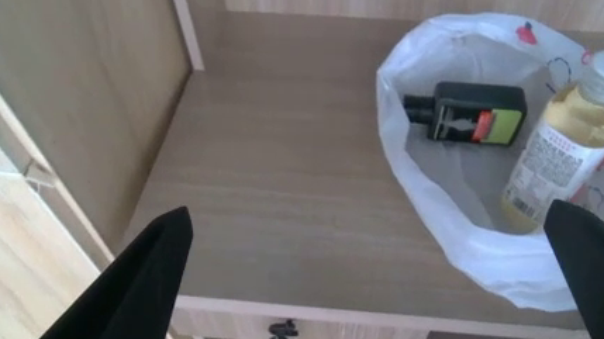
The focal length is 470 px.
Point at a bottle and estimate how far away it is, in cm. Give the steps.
Location: (584, 118)
Opposite edges: (541, 118), (598, 164)
Size in the image = √((598 - 541)² + (164 - 118)²) = 73 px
True size ≈ 5.9 cm
Distance from the camera = focal length · true size / size in the image = 470 · 5.9 / 73 = 38.0 cm
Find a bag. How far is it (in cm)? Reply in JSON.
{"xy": [494, 48], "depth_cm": 49.1}
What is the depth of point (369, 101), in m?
0.56
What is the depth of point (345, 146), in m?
0.52
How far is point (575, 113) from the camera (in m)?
0.36
